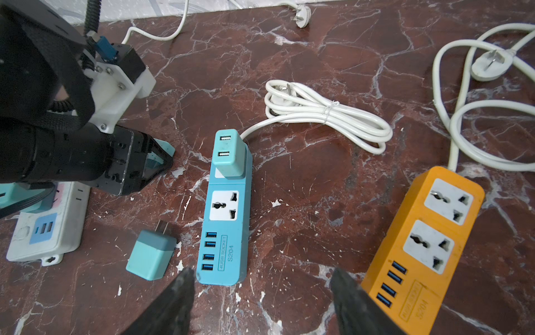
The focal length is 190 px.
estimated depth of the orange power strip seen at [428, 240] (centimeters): 18.1
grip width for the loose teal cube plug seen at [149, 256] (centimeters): 4.6
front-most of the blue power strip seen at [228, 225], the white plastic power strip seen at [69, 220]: blue power strip
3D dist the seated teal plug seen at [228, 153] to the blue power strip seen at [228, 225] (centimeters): 7.8
